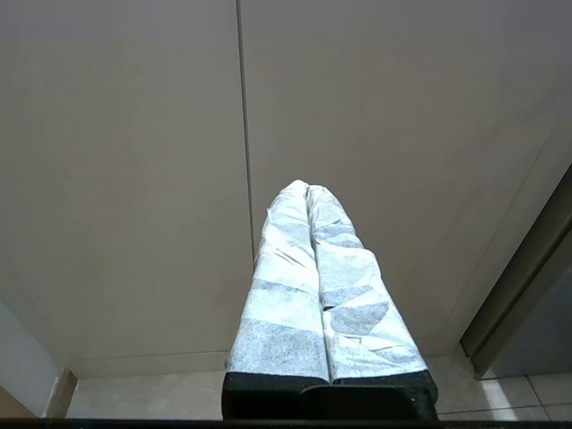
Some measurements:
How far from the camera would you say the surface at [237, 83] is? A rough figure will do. 23 in
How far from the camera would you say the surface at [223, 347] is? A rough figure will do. 43 in
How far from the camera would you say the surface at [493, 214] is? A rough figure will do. 33 in
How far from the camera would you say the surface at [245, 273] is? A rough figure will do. 35 in
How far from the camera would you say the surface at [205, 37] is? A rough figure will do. 21 in
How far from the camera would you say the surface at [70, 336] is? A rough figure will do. 40 in
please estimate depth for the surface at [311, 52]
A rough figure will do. 23 in
